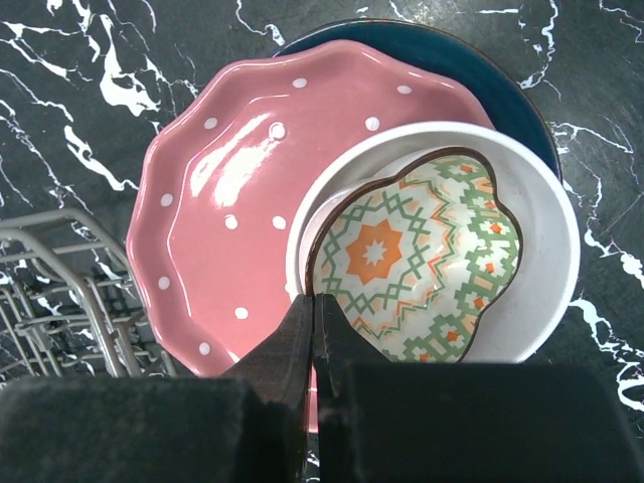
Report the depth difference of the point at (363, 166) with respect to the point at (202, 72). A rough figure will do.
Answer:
-87 millimeters
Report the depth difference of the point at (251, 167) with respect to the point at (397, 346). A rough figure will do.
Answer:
35 millimeters
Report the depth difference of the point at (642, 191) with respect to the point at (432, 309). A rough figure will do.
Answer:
39 millimeters
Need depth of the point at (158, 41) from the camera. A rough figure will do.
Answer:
246 millimeters
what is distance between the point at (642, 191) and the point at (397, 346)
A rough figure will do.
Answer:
154 millimeters
